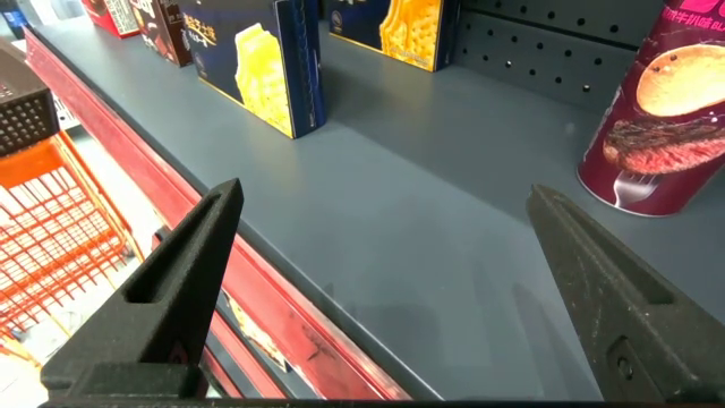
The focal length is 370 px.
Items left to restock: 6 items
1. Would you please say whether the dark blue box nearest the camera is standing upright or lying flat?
Standing upright
2. How far off is pixel 290,173 from whoever took this picture?
Roughly 27.6 cm.
3. Give me the range from the camera to pixel 616,320.
Roughly 8.1 cm.
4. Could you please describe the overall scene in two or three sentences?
A dark grey store shelf with a red front edge holds several packaged goods, with a wide empty area in the middle. Boxes stand towards the far end, and a cylindrical package with a picture of meat on it is at the right. Two black gripper fingers reach in from the bottom of the view.
5. How far off is pixel 518,144 from whoever took this picture?
Maybe 29.6 cm.
6. The grey shelf board at pixel 409,215 and pixel 557,112: which is further from the camera?
It's pixel 557,112.
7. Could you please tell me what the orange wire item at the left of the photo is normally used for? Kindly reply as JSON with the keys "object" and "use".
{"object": "orange shopping cart or basket", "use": "holding and carrying goods while shopping"}
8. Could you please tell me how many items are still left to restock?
There are 6 items left to restock.
